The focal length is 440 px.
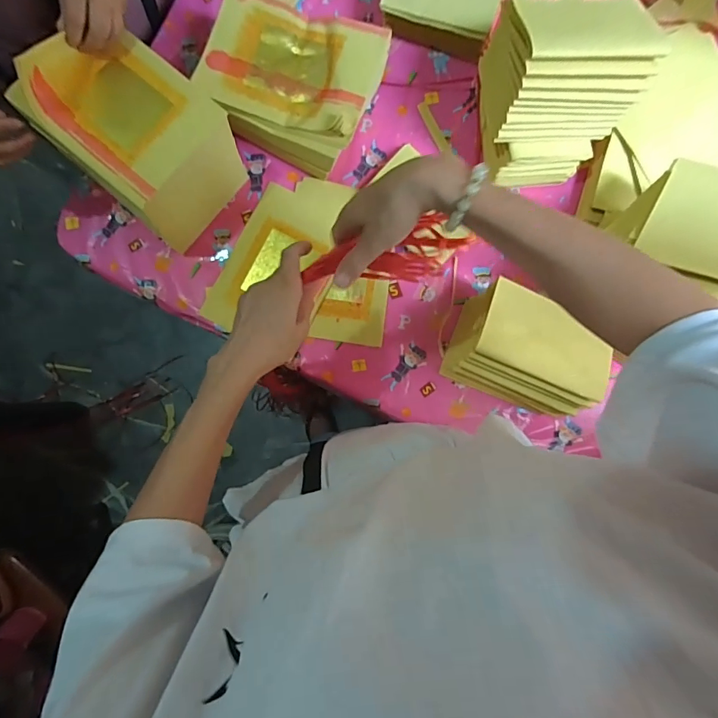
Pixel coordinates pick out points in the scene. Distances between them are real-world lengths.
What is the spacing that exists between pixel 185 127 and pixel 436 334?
1.404 ft

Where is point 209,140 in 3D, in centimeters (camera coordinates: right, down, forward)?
(-19.2, -27.8, 55.3)

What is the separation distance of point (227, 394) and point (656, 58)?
614mm

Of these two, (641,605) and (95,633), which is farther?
(95,633)

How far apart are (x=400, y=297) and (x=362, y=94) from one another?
27.2cm

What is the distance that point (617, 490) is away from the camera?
0.926 feet

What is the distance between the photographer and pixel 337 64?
0.58 meters

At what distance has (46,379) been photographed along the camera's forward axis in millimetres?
1342

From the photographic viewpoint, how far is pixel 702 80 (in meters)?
0.65

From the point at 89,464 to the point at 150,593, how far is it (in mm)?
1258

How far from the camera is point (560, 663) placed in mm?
173

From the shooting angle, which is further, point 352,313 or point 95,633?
point 352,313

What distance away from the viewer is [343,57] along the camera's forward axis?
0.57 meters

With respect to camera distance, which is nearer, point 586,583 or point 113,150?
point 586,583

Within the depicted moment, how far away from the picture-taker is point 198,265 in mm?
659

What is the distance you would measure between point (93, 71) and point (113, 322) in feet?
3.19

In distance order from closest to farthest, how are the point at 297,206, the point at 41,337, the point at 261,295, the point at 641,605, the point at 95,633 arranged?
the point at 641,605, the point at 95,633, the point at 261,295, the point at 297,206, the point at 41,337

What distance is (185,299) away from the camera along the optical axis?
2.164 ft

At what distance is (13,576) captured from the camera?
0.95 m

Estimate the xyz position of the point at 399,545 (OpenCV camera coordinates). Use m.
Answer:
(0.023, 0.108, 0.257)

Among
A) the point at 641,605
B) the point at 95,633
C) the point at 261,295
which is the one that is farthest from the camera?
the point at 261,295

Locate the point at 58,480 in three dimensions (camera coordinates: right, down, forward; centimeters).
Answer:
(-91.4, 37.0, 129.2)

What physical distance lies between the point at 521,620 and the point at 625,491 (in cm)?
13.1
